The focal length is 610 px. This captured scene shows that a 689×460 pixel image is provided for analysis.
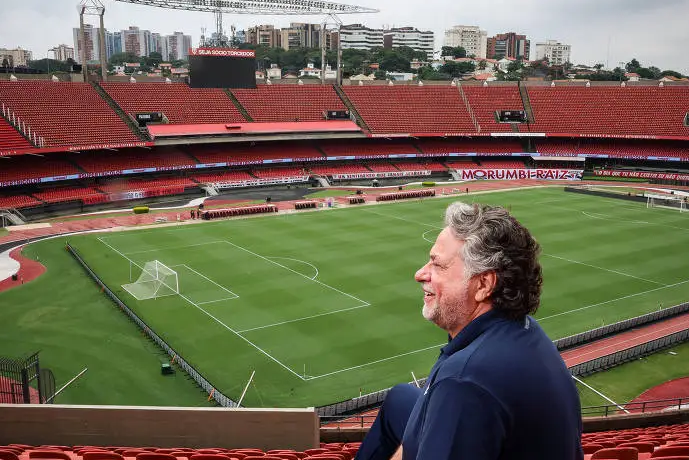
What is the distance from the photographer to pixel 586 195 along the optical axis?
192 ft

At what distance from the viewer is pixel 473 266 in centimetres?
312

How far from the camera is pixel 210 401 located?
20420 millimetres

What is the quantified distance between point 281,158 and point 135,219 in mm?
23561

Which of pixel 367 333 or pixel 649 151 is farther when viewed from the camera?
pixel 649 151

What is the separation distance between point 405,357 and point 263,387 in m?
5.81

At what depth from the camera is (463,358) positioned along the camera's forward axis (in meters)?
2.67

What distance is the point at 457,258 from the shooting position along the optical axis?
10.4 ft

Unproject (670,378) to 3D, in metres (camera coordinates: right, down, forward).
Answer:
(12.25, 5.58, 22.57)

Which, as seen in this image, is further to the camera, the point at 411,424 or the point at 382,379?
the point at 382,379

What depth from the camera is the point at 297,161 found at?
2713 inches

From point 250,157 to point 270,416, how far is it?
5792 cm

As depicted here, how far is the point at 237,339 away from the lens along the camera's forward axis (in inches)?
1002

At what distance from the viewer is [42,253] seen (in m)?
37.9

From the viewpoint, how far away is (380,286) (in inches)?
1255

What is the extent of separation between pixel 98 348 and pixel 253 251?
49.1 ft

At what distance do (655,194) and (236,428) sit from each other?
57.7 m

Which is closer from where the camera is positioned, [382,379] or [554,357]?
[554,357]

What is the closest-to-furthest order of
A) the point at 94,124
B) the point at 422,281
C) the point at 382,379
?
the point at 422,281 → the point at 382,379 → the point at 94,124

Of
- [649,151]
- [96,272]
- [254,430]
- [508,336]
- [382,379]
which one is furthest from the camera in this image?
[649,151]

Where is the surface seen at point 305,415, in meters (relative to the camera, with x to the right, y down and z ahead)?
(-0.75, 3.58, 11.67)

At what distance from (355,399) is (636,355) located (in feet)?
40.0

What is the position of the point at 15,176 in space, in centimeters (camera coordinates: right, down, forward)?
(-2768, -449, 5160)
